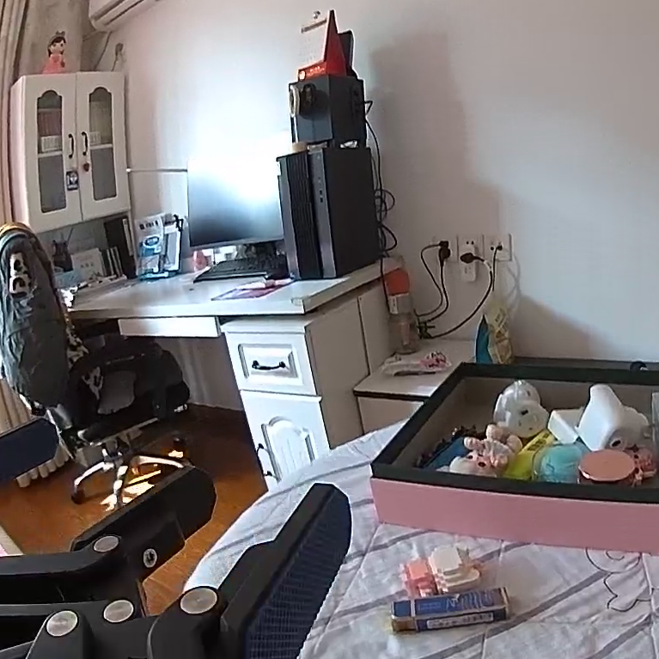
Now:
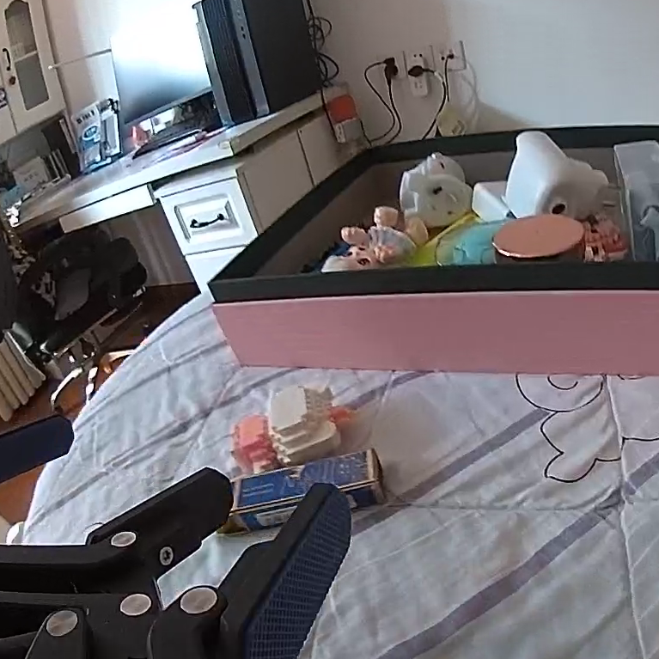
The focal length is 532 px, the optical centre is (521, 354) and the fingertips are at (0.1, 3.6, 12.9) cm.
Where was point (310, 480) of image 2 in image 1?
[466, 602]
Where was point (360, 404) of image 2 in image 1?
[485, 559]
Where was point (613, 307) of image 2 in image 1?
[650, 513]
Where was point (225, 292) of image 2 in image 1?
[380, 472]
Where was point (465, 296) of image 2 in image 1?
[555, 500]
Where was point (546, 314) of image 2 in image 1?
[609, 515]
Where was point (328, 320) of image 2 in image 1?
[456, 504]
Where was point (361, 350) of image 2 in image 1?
[479, 525]
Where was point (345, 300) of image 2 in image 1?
[470, 492]
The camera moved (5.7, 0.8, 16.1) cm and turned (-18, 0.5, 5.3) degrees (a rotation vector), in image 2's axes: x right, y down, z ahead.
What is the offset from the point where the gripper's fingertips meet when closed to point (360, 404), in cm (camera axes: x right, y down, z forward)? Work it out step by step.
Match in image 1: (485, 559)
Lens distortion: small
Corrected for the turn = (485, 559) rotated by (18, -0.5, -5.3) degrees = (493, 385)
Parallax in x = 493 - 360 = 133 px
Pixels from centre = 493 - 521 = -28 px
Depth = (focal length * move right - pixels from centre * move ahead) / parallax = (532 * 5.7 - (-28) * 16.1) / 133 = (3032.4 - (-450.8)) / 133 = 3483.2 / 133 = 26.2 cm
Right of the camera ≈ -8.3 cm
Down from the camera ≈ 2.5 cm
From the fingertips = (right, down, depth) - fingertips = (-8.3, 2.5, 26.2) - (0.1, 3.6, 12.9) = (-8.4, -1.1, 13.3) cm
Would the fingertips close on that exact spot? no
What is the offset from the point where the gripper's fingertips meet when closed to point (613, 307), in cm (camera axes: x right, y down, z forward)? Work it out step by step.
Match in image 1: (650, 513)
Lens distortion: too large to triangulate
Depth ≈ 22.9 cm
Right of the camera = (x - centre x) * depth / focal length = (613 - 521) * 22.9 / 532 = 4.0 cm
Down from the camera = (y - centre y) * depth / focal length = (307 - 354) * 22.9 / 532 = -2.0 cm
From the fingertips = (right, down, depth) - fingertips = (4.0, -2.0, 22.9) - (0.1, 3.6, 12.9) = (3.9, -5.6, 10.0) cm
Would the fingertips close on that exact spot? no
